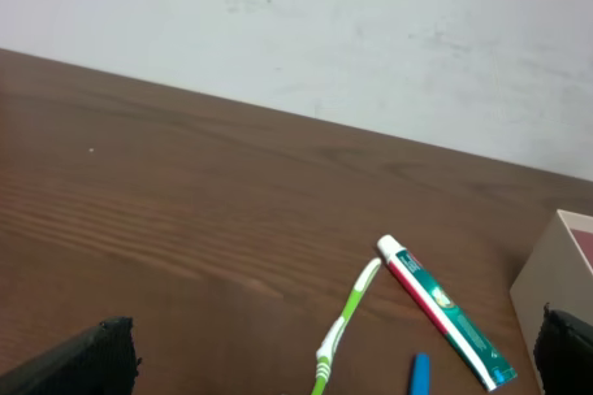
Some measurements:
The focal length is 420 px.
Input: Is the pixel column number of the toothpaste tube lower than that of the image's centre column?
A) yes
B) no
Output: B)
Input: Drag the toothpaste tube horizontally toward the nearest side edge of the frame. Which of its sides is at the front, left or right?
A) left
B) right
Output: B)
